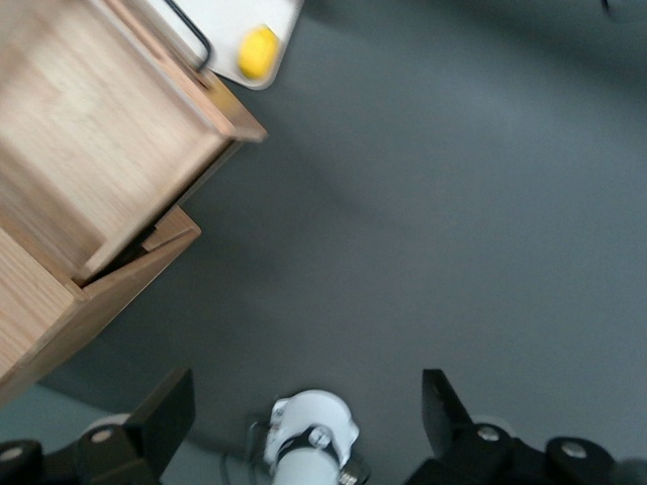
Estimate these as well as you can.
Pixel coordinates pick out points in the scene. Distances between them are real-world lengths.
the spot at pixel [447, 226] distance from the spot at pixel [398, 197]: 4 inches
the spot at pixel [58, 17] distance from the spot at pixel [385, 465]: 37 inches
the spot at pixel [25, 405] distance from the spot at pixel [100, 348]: 10 inches
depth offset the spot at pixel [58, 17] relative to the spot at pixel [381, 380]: -15 inches
